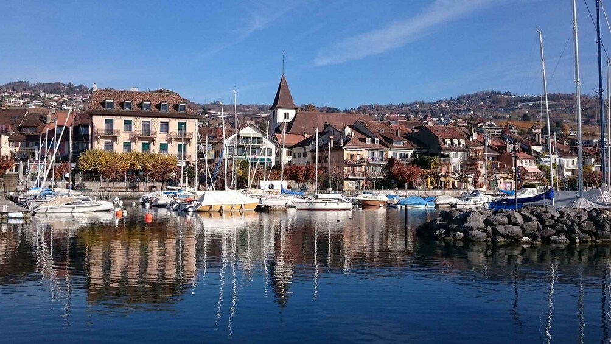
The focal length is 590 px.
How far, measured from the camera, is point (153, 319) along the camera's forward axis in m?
16.1

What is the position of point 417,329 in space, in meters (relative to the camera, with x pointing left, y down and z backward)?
(-2.95, 4.15, -15.49)

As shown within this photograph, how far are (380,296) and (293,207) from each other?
46454mm

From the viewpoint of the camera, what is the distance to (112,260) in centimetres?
2567

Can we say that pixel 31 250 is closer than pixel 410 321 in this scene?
No

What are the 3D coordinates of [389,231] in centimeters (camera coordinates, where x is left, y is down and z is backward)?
(-589, 420, -4147)

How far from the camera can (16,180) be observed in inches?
3083

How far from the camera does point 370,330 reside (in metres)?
15.3

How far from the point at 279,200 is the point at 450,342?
165 feet

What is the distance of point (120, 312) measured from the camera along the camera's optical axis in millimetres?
16781

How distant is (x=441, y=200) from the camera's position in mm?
78438

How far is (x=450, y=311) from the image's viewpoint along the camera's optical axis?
57.1 feet

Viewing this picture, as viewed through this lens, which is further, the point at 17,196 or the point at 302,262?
the point at 17,196

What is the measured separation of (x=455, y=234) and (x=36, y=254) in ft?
74.1

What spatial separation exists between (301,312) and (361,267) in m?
8.13

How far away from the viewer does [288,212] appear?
60.8 metres

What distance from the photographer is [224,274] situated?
2278 cm

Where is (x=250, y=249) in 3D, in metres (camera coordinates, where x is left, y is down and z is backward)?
(2.84, 3.98, -30.36)

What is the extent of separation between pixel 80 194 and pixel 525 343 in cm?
6095

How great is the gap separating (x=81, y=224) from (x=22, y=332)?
29.1 metres

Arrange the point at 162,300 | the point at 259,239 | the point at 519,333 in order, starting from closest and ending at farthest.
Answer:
the point at 519,333 < the point at 162,300 < the point at 259,239

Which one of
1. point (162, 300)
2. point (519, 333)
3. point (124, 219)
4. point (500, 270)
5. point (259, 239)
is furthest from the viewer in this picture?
point (124, 219)
